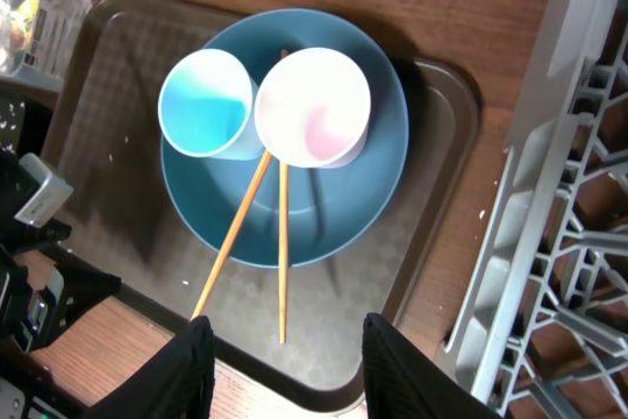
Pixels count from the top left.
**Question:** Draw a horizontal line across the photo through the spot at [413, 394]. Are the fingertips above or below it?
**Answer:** above

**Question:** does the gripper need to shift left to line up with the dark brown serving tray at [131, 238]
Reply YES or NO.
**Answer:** YES

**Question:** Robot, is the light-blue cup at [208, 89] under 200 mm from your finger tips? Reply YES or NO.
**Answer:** NO

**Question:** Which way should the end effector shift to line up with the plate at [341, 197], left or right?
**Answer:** right

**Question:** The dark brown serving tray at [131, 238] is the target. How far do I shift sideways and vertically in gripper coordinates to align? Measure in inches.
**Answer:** left: 6 in, then down: 5 in

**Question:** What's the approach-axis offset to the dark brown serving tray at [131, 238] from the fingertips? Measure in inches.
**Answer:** about 11 in

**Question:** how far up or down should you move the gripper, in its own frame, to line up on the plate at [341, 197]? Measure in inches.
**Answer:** down: 2 in

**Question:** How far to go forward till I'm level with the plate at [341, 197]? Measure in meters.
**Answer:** about 0.22 m

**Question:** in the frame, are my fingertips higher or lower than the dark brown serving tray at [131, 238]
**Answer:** lower

